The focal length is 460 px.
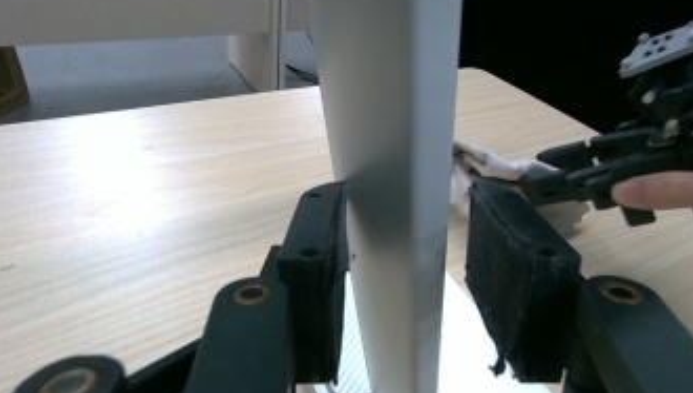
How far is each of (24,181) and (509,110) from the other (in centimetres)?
53.2

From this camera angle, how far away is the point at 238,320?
2.54 inches

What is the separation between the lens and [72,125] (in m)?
0.46

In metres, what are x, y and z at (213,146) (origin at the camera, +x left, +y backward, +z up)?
(0.129, -0.451, 0.049)

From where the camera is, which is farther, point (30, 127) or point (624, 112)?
point (624, 112)

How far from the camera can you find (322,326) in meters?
0.08

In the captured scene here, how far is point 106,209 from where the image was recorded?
364 millimetres

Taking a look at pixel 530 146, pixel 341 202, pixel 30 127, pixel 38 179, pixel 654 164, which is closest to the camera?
pixel 341 202

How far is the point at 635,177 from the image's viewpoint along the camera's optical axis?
26.4 cm

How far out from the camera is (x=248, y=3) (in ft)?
5.27

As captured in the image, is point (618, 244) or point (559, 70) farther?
point (559, 70)

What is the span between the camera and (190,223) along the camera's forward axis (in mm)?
358

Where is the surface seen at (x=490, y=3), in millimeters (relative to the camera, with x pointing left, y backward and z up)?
(-458, -1408, 614)

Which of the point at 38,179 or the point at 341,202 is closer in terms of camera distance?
the point at 341,202

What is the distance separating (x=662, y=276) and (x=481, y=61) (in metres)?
1.25

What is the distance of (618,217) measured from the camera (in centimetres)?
41.8

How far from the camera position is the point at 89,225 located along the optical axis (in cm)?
34.7

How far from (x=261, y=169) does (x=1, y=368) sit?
23.6 centimetres

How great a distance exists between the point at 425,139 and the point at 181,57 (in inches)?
95.89

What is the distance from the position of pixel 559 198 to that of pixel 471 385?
0.477 feet

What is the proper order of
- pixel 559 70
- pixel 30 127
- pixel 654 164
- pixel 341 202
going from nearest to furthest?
pixel 341 202 < pixel 654 164 < pixel 30 127 < pixel 559 70

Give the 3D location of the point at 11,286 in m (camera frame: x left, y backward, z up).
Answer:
(0.209, -0.296, -0.056)

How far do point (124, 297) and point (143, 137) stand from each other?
20.3 cm
